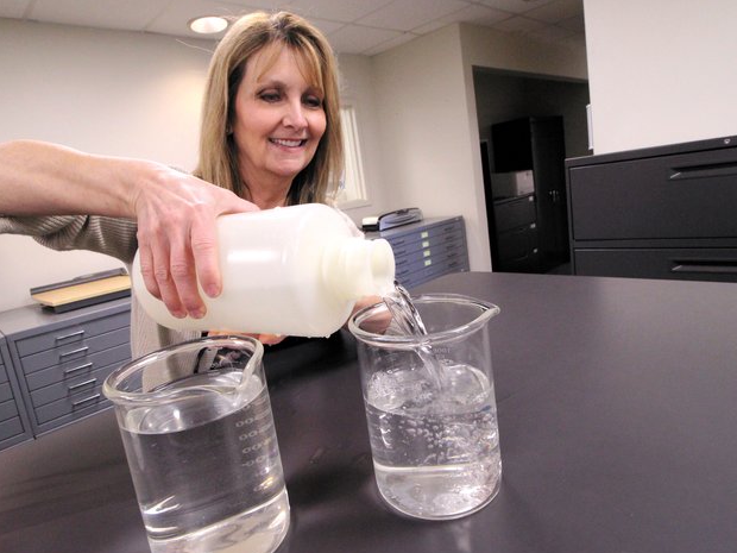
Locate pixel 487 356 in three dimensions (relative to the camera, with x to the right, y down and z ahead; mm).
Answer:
(113, 76, 457)

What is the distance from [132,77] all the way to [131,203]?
3.14 meters

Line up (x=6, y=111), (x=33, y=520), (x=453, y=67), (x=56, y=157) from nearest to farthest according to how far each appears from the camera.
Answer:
(x=33, y=520)
(x=56, y=157)
(x=6, y=111)
(x=453, y=67)

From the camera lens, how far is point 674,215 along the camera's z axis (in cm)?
164

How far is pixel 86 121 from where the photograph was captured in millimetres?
2924

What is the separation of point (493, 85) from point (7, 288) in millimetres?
5040

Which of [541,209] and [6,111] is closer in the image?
[6,111]

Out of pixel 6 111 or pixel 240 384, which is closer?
pixel 240 384

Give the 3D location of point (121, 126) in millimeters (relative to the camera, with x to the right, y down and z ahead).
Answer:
(-1636, -990, 3091)

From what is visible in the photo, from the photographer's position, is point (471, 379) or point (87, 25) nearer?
point (471, 379)

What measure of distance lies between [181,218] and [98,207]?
209mm

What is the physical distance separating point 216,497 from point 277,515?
0.20ft

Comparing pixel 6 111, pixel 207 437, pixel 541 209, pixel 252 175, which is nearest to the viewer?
pixel 207 437

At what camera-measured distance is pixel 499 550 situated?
14.8 inches

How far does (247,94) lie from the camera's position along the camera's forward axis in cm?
111

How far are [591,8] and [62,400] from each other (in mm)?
3116

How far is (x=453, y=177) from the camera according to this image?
4398 millimetres

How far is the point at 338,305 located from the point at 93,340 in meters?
2.35

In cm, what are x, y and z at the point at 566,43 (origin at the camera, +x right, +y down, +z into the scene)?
(215, -255, 532)

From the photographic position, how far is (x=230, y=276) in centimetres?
49

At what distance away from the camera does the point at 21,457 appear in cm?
61

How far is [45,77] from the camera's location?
277 centimetres

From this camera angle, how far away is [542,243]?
529 cm
